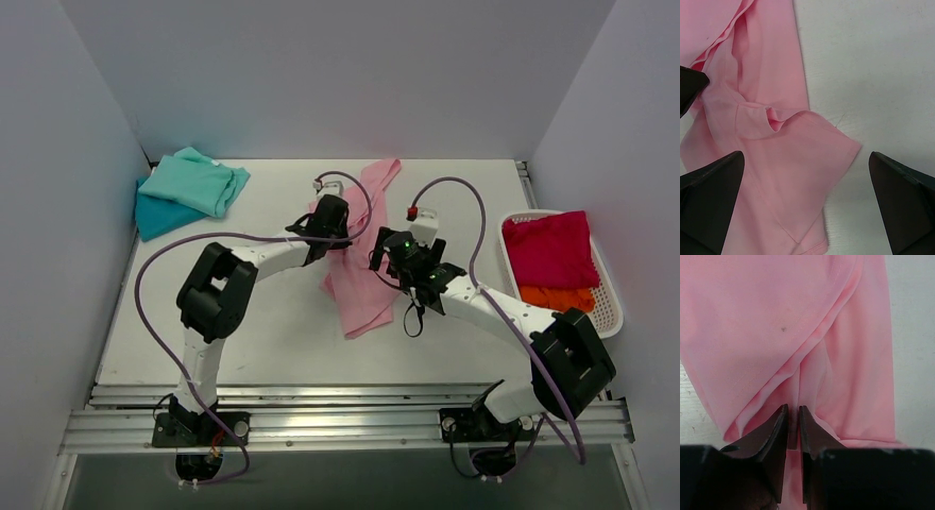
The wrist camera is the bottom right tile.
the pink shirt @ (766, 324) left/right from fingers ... left: 2.5 cm
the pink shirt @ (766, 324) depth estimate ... 17.1 cm
